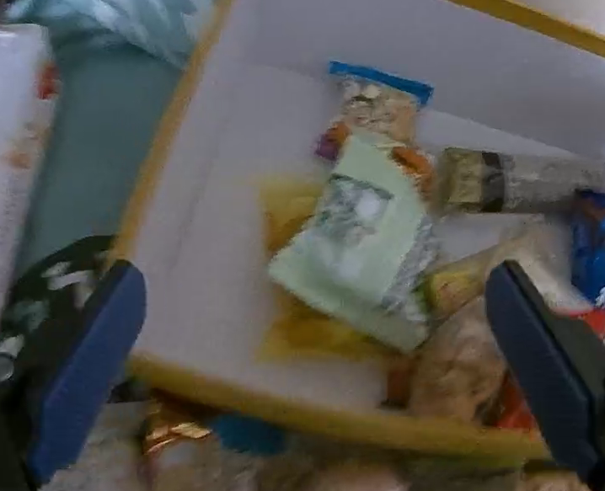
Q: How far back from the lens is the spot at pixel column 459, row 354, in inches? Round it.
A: ~9 in.
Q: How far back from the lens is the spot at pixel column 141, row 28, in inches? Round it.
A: ~12 in.
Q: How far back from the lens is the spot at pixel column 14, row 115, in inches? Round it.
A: ~9 in.
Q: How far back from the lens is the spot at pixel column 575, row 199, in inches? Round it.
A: ~12 in.
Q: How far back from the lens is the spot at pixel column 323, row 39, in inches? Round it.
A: ~12 in.
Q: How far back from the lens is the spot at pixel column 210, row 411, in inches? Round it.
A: ~9 in.
